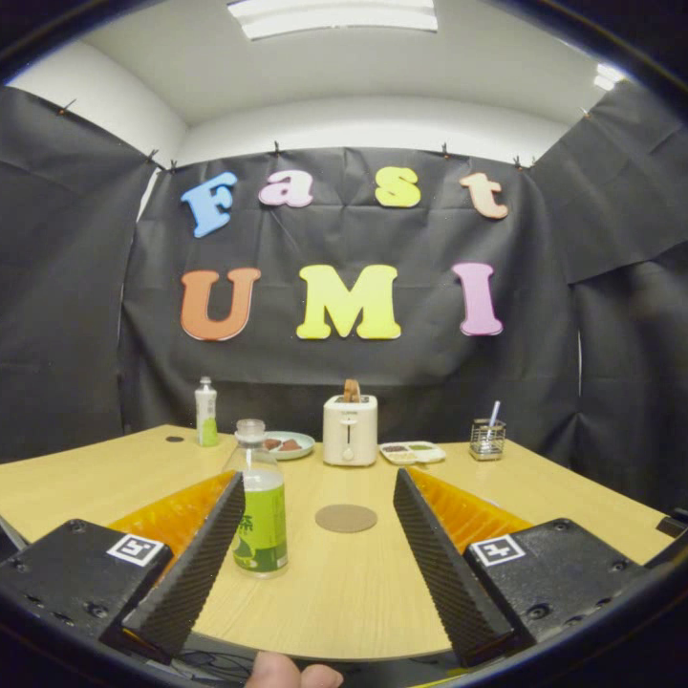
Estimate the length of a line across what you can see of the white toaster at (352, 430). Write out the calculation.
True span ~ 12.0 cm
Edge pixels: (323, 430), (376, 430)
Span in the image = 376 - 323 = 53 px
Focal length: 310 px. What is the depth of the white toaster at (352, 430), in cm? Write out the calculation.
Depth = focal length * true span / span in the image = 310 * 12.0 / 53 = 70.2 cm
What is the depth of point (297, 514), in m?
0.414
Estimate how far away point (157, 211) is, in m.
1.137
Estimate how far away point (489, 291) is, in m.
0.944
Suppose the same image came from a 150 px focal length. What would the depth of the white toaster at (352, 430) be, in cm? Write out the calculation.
Depth = focal length * true span / span in the image = 150 * 12.0 / 53 = 34.0 cm
